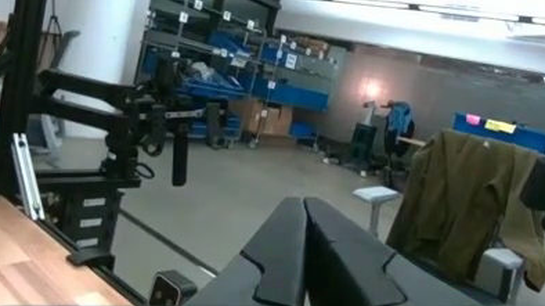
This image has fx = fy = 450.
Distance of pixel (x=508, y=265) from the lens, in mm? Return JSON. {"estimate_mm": 2026}
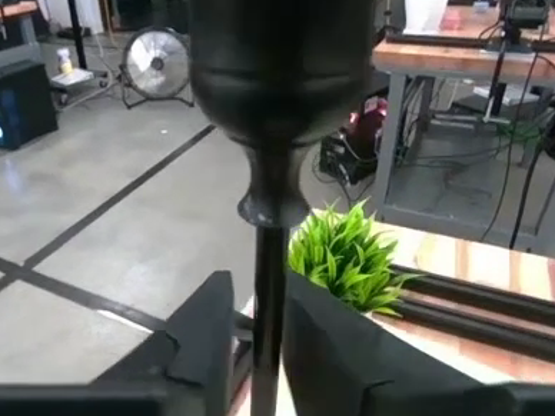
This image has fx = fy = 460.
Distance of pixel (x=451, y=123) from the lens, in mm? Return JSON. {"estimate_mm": 2922}
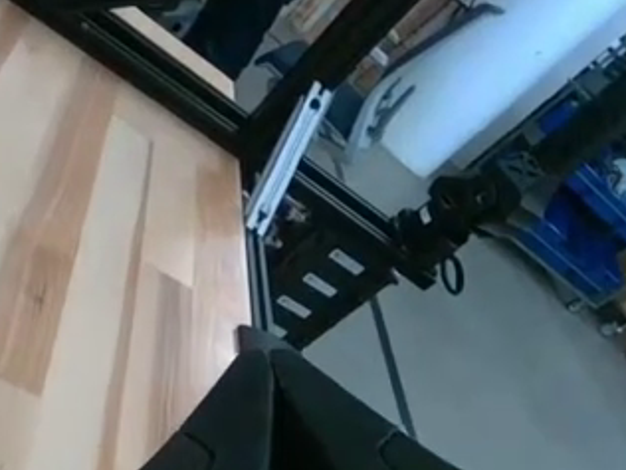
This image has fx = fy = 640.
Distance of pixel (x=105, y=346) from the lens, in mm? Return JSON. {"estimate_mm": 374}
